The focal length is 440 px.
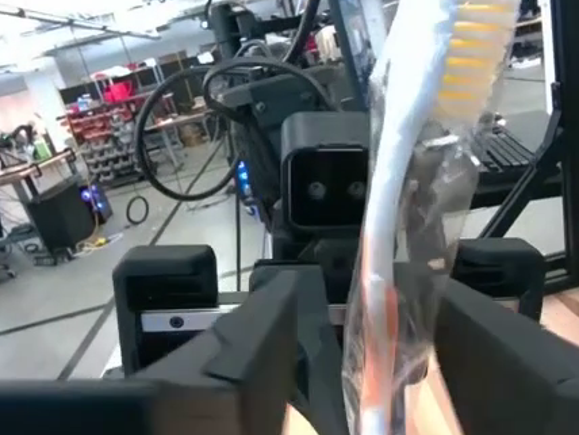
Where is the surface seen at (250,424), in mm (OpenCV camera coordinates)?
(-6, 32, 69)

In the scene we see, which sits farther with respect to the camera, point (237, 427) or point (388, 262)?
point (388, 262)

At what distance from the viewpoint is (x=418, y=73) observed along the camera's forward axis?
0.07 m

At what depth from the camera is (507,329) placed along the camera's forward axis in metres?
0.07

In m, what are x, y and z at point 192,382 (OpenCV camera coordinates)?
(-0.013, 0.022, 0.059)

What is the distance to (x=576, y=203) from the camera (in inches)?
21.45

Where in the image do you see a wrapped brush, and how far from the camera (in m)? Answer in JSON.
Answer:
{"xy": [421, 197], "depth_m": 0.080}

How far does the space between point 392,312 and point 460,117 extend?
4.1 cm

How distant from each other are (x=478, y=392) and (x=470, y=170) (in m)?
0.04

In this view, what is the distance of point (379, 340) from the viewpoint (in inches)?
3.78

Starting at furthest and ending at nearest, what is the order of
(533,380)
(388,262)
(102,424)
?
(388,262), (533,380), (102,424)

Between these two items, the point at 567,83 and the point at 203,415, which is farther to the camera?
the point at 567,83

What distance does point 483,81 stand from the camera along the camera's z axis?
0.241ft

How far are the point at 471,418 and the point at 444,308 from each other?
22 millimetres

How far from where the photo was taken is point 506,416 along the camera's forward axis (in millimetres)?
68

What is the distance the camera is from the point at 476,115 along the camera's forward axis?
75mm

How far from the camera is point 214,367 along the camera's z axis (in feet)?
0.21
